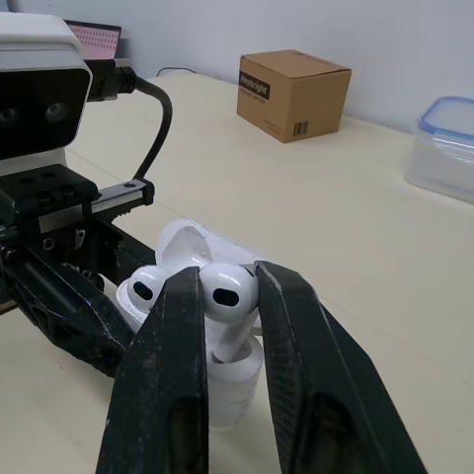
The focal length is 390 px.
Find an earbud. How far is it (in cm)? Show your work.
Pixel: (146, 281)
Endpoints: (134, 304), (156, 265)
Apparent span = √((156 − 134)² + (304 − 265)²) = 45 px
Real span ≈ 1.4 cm
Distance = focal length × real span / apparent span = 390 × 1.4 / 45 = 12.1 cm
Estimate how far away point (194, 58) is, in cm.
83.2
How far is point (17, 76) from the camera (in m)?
0.125
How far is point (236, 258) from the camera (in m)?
0.110
